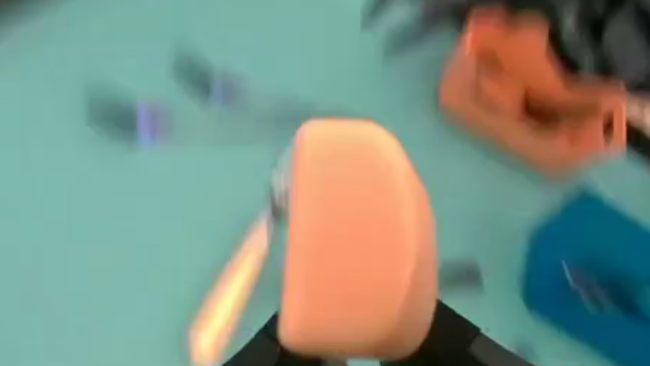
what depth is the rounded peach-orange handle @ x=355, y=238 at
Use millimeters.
Looking through the camera, the rounded peach-orange handle @ x=355, y=238 is about 65 mm away.
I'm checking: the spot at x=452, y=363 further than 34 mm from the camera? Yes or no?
yes
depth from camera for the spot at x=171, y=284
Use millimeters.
The spot at x=171, y=284 has a depth from the camera of 339 mm.
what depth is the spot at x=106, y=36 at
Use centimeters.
Measured from the camera, the spot at x=106, y=36 is 43.1 cm away.
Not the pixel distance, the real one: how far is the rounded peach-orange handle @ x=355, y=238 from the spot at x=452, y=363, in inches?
The straight-line distance between the rounded peach-orange handle @ x=355, y=238 and the spot at x=452, y=363 is 0.9 in.
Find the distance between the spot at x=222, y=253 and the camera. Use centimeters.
The estimated depth of the spot at x=222, y=253 from the camera is 36.7 cm.
